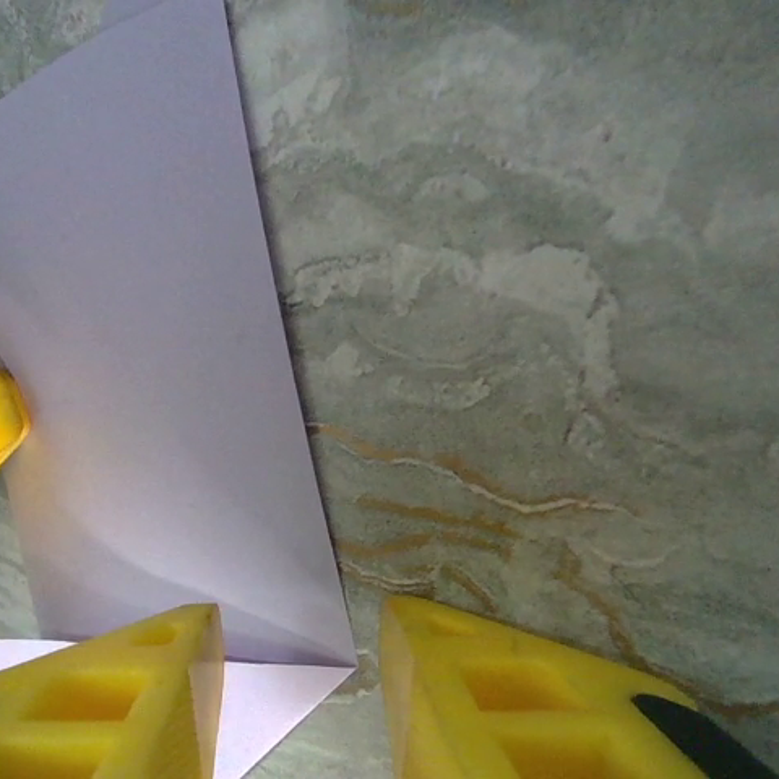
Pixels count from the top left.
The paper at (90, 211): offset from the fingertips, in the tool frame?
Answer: Left 3.6 cm, then up 5.3 cm, then forward 4.2 cm.
